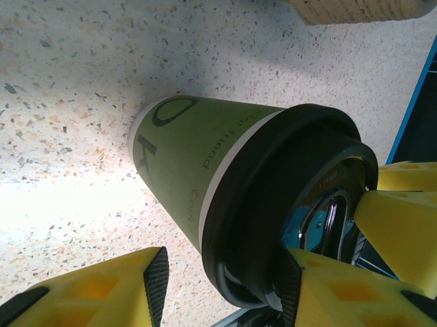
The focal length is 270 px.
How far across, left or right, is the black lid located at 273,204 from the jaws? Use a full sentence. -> The horizontal offset in the image from the tool tip to the black lid located at 273,204 is 1.6cm to the right.
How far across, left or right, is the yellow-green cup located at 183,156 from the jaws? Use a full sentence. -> The horizontal offset in the image from the tool tip to the yellow-green cup located at 183,156 is 1.6cm to the left.
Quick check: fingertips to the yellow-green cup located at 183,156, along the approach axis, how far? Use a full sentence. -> Measured along the approach axis, the fingertips are short of the yellow-green cup located at 183,156 by 3.2cm.
